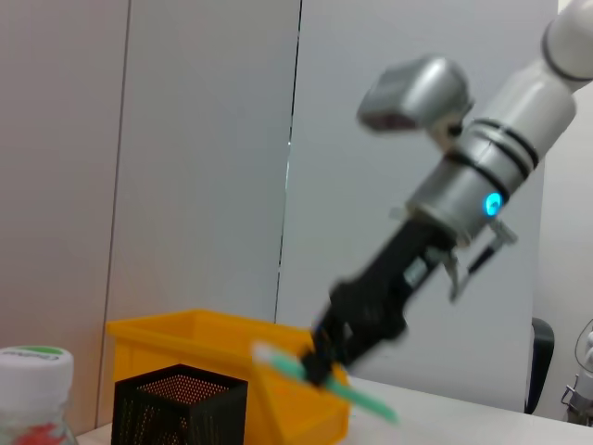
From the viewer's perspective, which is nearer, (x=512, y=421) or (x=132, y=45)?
(x=132, y=45)

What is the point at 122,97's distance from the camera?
0.593 metres

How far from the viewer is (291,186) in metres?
0.946

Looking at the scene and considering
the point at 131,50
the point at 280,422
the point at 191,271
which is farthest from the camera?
the point at 191,271

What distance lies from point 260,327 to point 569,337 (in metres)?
1.910

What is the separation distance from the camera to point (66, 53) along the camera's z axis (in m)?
0.524

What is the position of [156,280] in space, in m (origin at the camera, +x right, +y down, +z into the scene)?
(-0.157, 0.065, 0.664)

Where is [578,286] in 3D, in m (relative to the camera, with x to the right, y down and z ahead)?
(1.092, 0.235, 2.162)

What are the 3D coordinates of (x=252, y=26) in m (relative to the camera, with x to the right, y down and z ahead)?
(-0.054, -0.284, 0.812)

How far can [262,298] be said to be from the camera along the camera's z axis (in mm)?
910

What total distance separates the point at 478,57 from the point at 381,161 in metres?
0.206

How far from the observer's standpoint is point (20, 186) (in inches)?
19.37

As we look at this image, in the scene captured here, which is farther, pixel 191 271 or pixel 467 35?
pixel 467 35

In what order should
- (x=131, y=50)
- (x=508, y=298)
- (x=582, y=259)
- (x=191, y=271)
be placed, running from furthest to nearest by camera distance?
1. (x=582, y=259)
2. (x=508, y=298)
3. (x=191, y=271)
4. (x=131, y=50)

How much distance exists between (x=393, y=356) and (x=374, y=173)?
289mm

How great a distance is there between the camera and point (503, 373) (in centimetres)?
83.0

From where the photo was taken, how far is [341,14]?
92.2 centimetres

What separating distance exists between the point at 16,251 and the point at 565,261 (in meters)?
2.126

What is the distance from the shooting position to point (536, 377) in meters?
1.821

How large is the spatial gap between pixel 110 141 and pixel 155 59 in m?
0.116

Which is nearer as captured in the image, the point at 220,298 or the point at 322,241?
the point at 220,298

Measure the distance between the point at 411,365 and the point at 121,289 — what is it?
1.562ft

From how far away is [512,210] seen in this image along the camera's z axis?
2.717 feet
